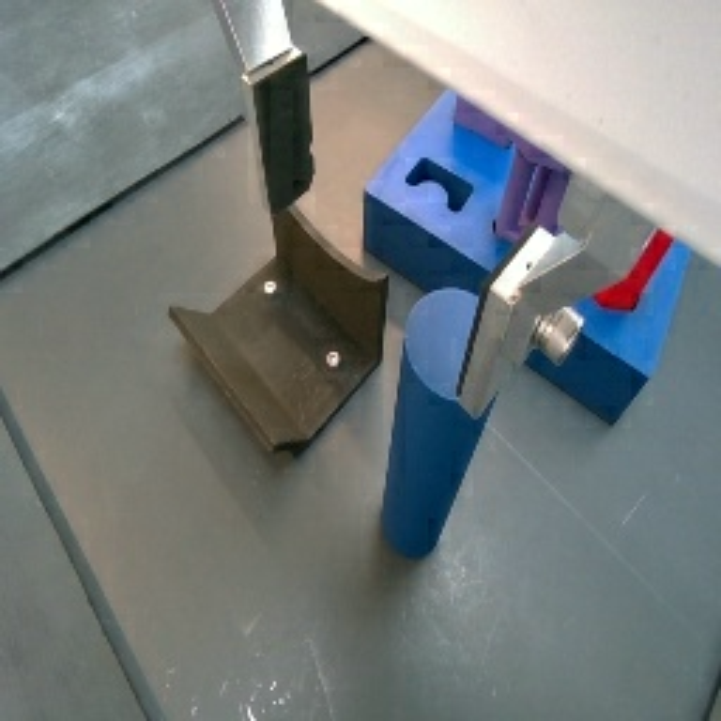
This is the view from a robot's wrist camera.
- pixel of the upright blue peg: (432, 432)
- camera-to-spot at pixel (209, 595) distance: 10.6 inches.
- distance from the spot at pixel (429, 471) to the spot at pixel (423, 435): 0.9 inches.
